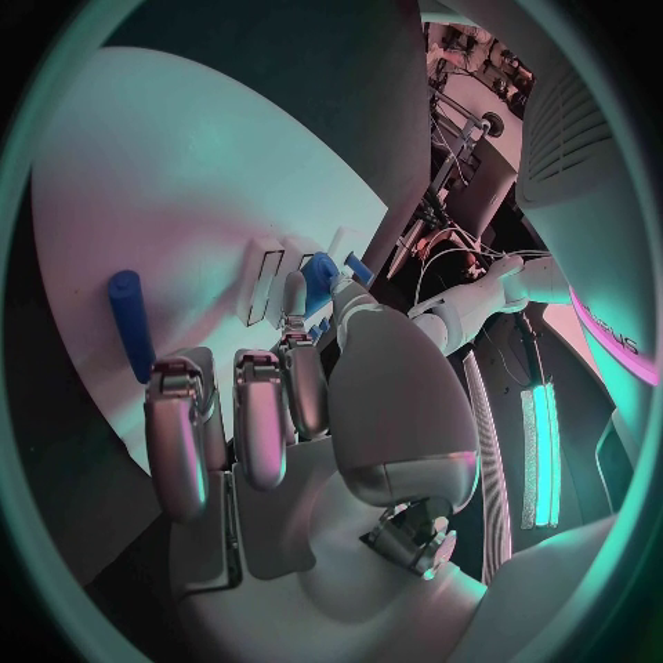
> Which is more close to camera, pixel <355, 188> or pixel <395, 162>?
pixel <355, 188>
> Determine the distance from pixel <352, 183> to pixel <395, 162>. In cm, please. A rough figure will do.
12 cm
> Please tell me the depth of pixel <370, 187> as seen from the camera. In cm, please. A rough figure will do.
21 cm
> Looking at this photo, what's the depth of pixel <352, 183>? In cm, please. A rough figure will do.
17 cm
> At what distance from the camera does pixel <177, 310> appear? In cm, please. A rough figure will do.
9 cm
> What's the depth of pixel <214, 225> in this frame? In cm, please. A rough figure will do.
8 cm
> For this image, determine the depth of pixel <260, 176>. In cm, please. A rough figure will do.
9 cm
